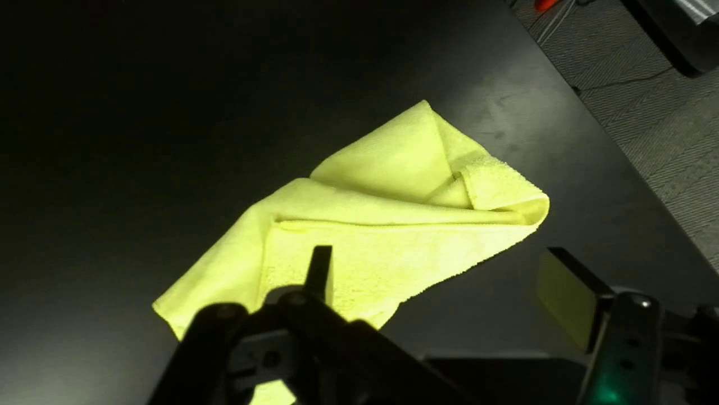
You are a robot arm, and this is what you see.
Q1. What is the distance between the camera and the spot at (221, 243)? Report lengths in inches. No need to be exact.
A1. about 13in

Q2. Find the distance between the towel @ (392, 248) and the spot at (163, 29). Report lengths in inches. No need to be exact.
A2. about 11in

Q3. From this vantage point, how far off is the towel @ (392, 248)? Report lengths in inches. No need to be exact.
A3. about 13in

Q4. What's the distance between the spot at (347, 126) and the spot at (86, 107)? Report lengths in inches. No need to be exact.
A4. about 9in

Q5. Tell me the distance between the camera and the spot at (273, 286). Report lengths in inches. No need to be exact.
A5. about 13in

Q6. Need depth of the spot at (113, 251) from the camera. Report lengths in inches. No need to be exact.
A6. about 14in

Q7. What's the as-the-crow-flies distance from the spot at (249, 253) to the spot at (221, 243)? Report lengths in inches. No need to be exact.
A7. about 1in

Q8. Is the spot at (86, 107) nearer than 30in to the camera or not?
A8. yes

